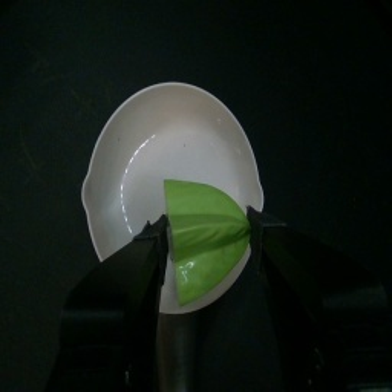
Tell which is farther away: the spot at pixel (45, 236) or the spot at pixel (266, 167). The spot at pixel (266, 167) is farther.
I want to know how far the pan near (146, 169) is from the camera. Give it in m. I'd say 0.181 meters.
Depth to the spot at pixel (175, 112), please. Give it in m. Roughly 0.183 meters.
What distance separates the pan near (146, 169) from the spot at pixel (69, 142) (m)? I get 0.059 meters.
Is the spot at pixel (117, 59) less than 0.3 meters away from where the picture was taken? Yes.
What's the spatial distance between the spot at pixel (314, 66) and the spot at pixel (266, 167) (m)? I'd say 0.088 meters.
